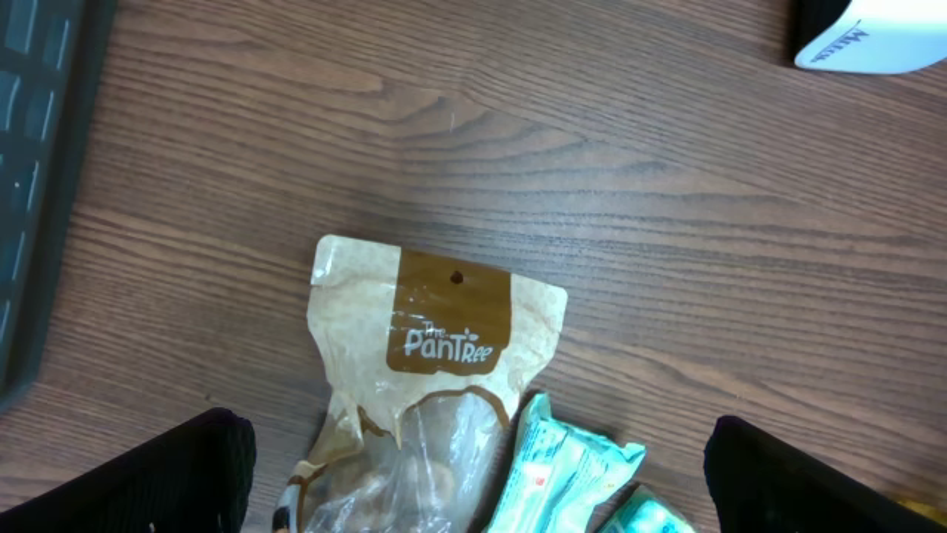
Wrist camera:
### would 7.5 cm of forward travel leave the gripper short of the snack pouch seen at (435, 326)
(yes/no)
Yes

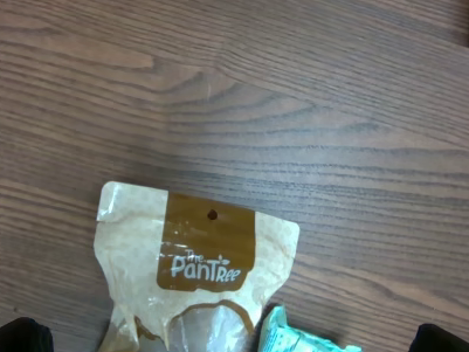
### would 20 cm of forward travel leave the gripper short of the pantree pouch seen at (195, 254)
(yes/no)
No

